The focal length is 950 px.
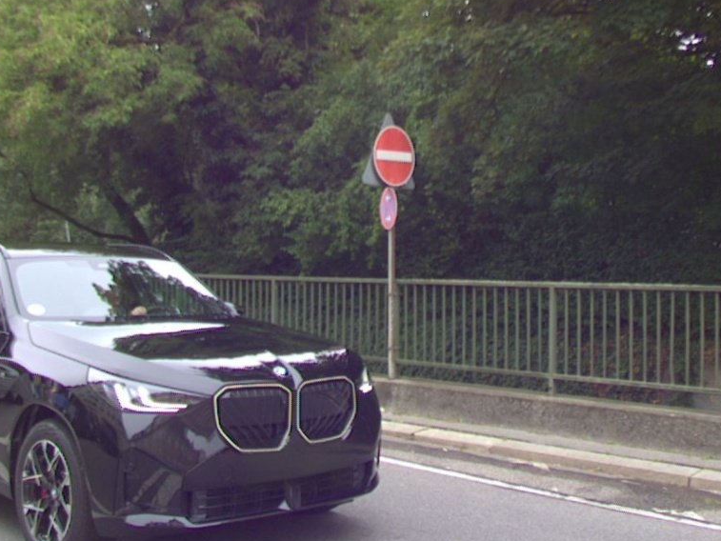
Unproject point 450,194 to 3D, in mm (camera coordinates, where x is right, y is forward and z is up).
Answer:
(1497, 15835, 1226)

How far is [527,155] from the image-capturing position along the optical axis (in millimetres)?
13979

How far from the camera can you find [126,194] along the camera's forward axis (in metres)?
29.2

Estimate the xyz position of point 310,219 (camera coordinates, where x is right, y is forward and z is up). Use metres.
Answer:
(-1.03, 19.34, 1.02)

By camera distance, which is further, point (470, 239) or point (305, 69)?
point (305, 69)

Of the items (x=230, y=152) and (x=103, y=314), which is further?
(x=230, y=152)

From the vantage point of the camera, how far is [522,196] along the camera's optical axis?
618 inches

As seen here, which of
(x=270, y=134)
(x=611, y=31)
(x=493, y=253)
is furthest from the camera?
(x=270, y=134)

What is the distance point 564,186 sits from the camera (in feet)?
50.3

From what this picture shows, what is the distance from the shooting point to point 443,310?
56.3 ft

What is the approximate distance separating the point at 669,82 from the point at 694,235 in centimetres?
226

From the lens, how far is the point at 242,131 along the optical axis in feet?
63.7

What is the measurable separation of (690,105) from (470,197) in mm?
4091

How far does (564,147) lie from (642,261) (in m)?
2.25

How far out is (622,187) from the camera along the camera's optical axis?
47.1ft

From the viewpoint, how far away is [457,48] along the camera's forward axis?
11235mm

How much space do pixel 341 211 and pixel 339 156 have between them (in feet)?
3.99

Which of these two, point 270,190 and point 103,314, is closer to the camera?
point 103,314

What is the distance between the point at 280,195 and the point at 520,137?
6.36 m

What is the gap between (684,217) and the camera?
1465 cm

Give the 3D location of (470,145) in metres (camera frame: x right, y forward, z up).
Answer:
(1.37, 12.02, 1.54)

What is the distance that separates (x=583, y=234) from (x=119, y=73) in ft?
26.9

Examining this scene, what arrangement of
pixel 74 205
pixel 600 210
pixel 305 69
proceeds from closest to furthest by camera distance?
pixel 600 210 → pixel 305 69 → pixel 74 205
